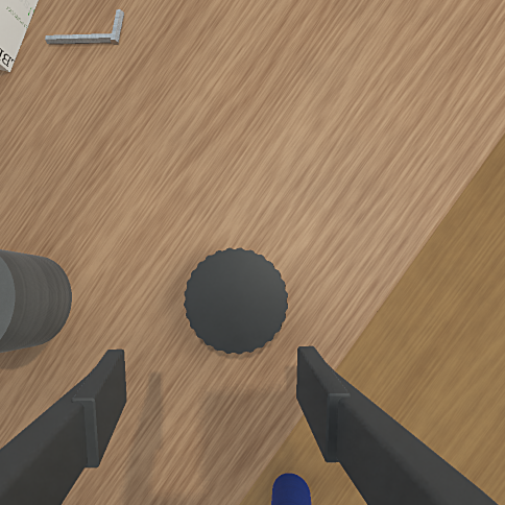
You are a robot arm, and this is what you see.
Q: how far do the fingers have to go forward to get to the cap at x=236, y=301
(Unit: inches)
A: 1.9
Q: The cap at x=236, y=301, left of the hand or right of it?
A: right
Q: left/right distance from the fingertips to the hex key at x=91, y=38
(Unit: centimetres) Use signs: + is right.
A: -8.3
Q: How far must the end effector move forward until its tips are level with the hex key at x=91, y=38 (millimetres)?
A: 133
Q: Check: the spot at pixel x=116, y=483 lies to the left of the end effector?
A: yes
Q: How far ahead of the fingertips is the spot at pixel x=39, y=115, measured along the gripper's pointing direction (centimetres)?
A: 13.4
